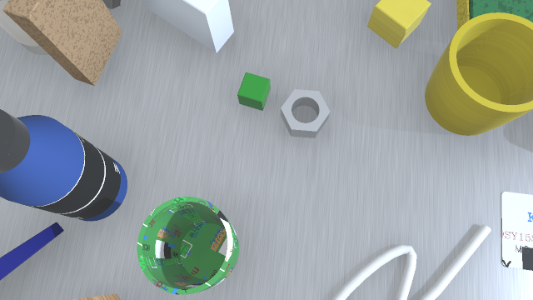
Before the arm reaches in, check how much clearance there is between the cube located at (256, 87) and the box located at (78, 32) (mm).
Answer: 115 millimeters
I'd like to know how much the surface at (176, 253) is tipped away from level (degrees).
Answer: 82 degrees
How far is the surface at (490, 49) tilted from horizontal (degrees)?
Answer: 85 degrees
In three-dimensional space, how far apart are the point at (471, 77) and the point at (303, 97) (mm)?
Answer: 135 millimeters
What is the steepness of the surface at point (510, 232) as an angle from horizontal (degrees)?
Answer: 0 degrees
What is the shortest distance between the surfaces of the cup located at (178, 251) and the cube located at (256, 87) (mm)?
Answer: 90 millimeters
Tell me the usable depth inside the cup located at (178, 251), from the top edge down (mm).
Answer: 78 millimeters
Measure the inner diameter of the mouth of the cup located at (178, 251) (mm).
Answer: 46 millimeters
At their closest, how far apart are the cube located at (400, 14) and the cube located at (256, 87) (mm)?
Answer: 97 millimeters
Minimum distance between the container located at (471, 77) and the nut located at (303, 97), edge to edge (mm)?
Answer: 76 millimeters
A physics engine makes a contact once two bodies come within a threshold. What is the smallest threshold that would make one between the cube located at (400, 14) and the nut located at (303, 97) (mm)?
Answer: 76 millimeters
